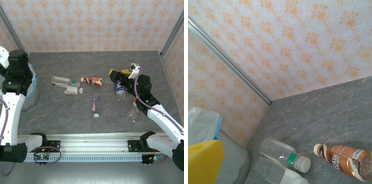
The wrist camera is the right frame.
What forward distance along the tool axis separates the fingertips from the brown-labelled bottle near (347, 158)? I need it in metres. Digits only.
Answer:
0.151
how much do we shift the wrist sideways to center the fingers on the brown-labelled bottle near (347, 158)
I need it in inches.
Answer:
right 4.2
